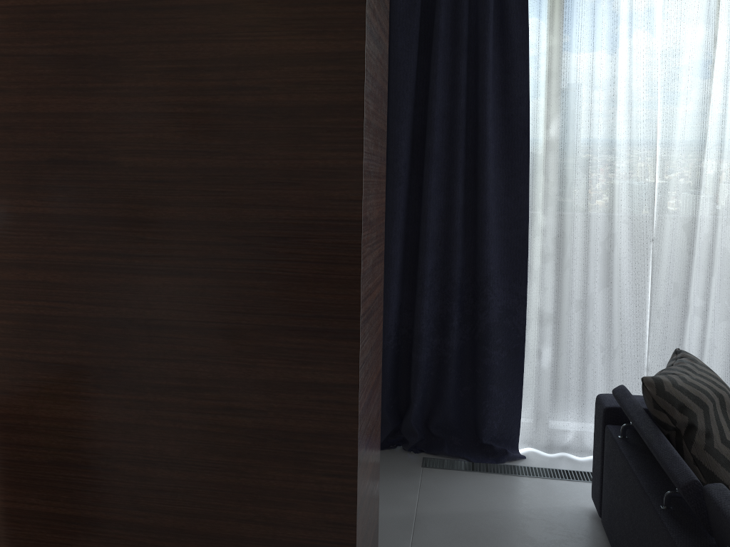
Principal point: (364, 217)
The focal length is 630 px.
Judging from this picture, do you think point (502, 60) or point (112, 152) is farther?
point (502, 60)

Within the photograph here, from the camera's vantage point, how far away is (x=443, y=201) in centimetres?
317

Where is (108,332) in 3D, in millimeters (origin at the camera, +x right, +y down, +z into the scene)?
(-692, 311, 1700)

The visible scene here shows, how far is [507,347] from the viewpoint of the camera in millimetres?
3167

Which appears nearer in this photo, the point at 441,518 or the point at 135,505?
the point at 135,505

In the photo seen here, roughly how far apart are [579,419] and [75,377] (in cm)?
244

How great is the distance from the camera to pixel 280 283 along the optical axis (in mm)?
1618

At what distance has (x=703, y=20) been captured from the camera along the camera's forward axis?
2.98 metres

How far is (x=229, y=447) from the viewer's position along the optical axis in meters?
1.66

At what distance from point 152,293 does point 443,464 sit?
1986 millimetres

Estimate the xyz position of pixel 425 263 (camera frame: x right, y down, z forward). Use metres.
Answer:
(0.30, 0.23, 3.15)

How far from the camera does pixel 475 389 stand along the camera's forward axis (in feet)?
10.6

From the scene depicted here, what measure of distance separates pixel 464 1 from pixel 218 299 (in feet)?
6.90

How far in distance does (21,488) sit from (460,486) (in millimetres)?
1841

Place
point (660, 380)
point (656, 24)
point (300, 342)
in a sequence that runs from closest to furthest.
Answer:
point (300, 342)
point (660, 380)
point (656, 24)

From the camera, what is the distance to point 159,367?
5.52ft

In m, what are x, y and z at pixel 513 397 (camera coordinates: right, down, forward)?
(0.75, 0.92, 3.19)

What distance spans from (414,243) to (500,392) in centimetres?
86

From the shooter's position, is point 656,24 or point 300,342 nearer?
point 300,342

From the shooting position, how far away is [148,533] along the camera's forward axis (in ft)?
5.63

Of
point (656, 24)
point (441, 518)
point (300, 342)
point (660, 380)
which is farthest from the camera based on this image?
point (656, 24)

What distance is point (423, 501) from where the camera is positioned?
274 centimetres

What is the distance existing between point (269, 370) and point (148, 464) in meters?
0.44
